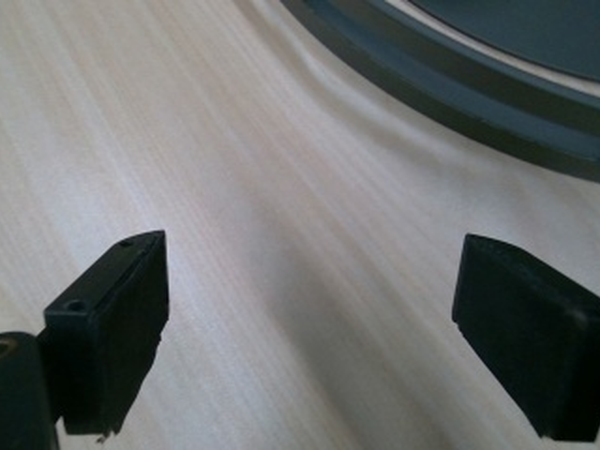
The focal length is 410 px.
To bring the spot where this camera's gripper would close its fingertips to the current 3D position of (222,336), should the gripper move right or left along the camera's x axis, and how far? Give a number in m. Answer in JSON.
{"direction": "left", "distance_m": 0.029}

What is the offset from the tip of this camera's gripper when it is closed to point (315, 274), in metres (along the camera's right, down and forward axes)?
(0.005, 0.011, 0.033)

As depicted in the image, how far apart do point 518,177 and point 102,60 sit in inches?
6.72

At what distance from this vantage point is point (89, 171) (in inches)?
6.33

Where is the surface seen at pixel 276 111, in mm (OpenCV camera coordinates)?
(-9, -44, 158)

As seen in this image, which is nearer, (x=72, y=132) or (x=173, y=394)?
(x=173, y=394)

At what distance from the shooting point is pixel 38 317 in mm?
152

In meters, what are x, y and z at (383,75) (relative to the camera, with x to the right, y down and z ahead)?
(0.030, -0.054, 0.148)

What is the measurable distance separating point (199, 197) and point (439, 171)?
3.48 inches

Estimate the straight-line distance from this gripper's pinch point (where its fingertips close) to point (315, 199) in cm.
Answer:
4.1

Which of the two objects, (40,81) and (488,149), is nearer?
(488,149)

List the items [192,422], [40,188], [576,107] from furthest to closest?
1. [40,188]
2. [192,422]
3. [576,107]

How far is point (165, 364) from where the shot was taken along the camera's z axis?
0.145 m

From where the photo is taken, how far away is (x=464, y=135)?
0.149m

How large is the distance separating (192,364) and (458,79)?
129mm

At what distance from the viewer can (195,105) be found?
16.1cm

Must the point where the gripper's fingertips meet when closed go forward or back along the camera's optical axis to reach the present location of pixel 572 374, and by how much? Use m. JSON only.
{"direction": "back", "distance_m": 0.044}

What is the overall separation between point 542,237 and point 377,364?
69 millimetres

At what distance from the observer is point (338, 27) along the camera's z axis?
0.145 m

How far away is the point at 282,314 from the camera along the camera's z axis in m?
0.144

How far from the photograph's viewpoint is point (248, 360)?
5.62 inches

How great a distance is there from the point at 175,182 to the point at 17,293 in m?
0.078

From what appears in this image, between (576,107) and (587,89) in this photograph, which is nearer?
(576,107)

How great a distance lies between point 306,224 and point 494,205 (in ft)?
0.212

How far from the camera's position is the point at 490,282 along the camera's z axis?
0.087 meters

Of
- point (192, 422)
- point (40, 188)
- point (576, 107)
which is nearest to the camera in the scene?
point (576, 107)

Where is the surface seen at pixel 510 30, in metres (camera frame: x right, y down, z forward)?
(0.077, -0.071, 0.153)
